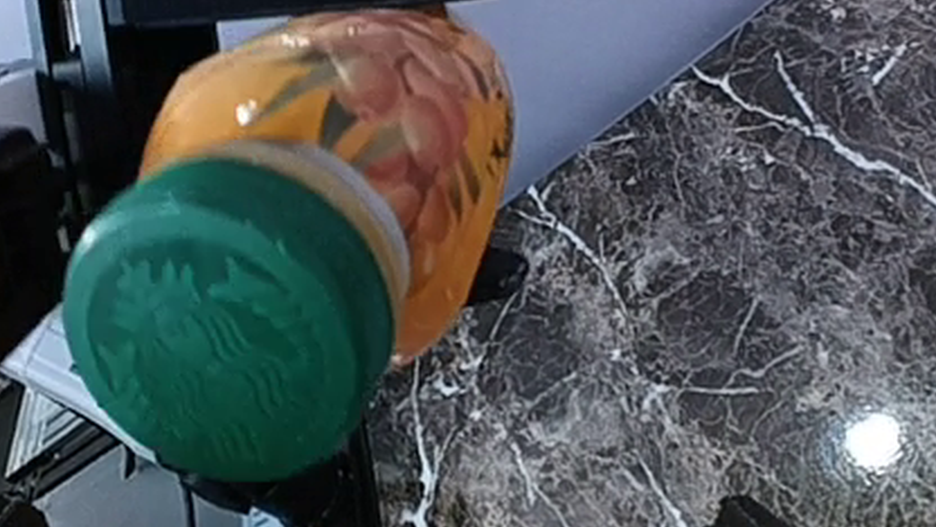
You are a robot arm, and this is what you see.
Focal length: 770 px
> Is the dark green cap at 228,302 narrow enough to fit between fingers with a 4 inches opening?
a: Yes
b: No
a
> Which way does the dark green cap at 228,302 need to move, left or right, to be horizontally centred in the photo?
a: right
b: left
a
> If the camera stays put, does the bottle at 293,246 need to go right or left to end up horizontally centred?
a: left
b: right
b
